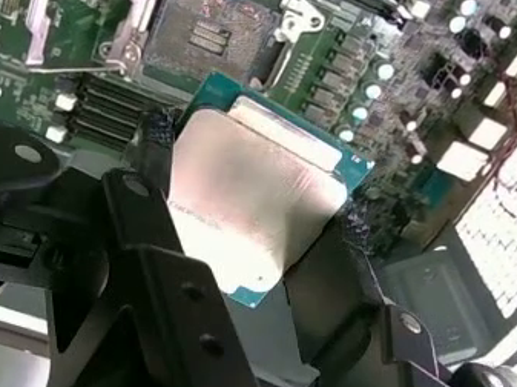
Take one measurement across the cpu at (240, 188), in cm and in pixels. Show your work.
Actual span: about 4.3 cm
Endpoints: (175, 143), (314, 241)
Apparent span = sqrt((314 - 175)^2 + (241 - 143)^2) = 170 px
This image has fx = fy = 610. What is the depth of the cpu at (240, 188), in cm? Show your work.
Distance = focal length * actual span / apparent span = 610 * 4.3 / 170 = 15.4 cm
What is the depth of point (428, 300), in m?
0.310
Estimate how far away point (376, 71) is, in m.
0.319
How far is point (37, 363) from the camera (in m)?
0.428
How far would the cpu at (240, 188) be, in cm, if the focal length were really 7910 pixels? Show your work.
Distance = focal length * actual span / apparent span = 7910 * 4.3 / 170 = 200.1 cm
